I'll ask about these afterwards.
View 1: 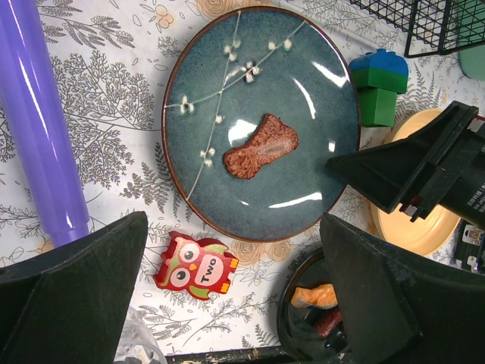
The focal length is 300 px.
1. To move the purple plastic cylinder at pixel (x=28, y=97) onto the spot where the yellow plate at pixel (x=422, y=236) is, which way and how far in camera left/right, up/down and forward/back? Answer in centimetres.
39.6 centimeters to the right / 13.0 centimeters down / 23.8 centimeters forward
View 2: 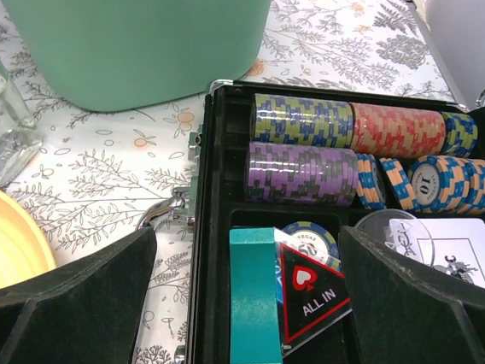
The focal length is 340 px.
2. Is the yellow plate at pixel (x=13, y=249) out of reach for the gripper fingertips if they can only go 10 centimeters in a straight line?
Yes
